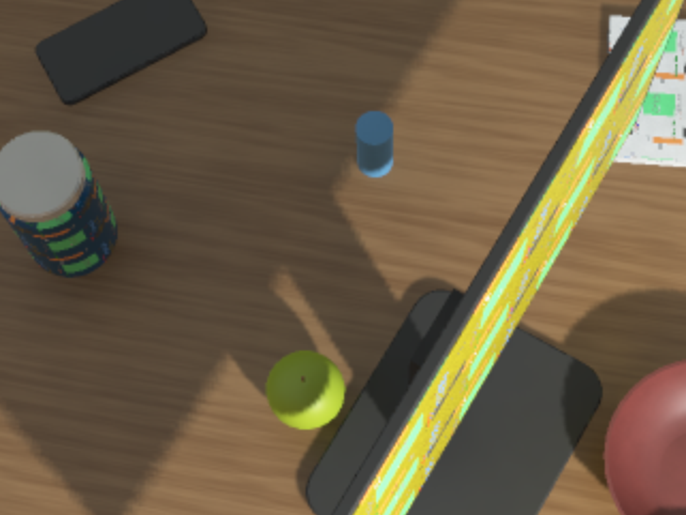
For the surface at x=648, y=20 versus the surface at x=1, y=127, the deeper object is the surface at x=1, y=127.
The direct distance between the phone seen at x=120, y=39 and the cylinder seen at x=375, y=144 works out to 27.7 cm.
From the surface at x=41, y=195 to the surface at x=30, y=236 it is 4.6 cm.
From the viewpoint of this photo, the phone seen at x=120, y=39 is 125.8 cm away.
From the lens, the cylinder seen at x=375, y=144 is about 114.9 cm away.
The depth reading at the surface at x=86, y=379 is 115.9 cm.
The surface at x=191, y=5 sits 126.8 cm from the camera.
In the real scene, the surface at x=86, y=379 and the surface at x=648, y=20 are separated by 59.7 cm, point to point.
